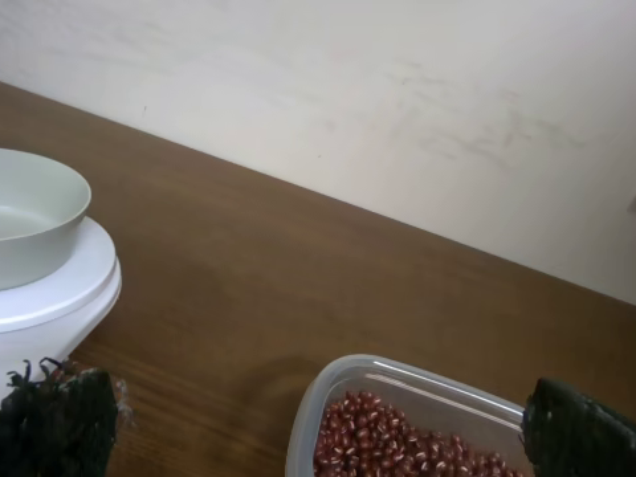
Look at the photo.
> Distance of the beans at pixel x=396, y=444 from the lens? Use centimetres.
roughly 23.8 cm
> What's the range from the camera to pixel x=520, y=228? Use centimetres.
roughly 61.1 cm
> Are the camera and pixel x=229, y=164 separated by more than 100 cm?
nope
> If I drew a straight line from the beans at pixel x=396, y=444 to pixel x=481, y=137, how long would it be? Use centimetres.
roughly 44.6 cm
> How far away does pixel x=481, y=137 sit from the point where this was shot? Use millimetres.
roughly 565 mm
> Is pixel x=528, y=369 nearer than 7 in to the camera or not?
nope
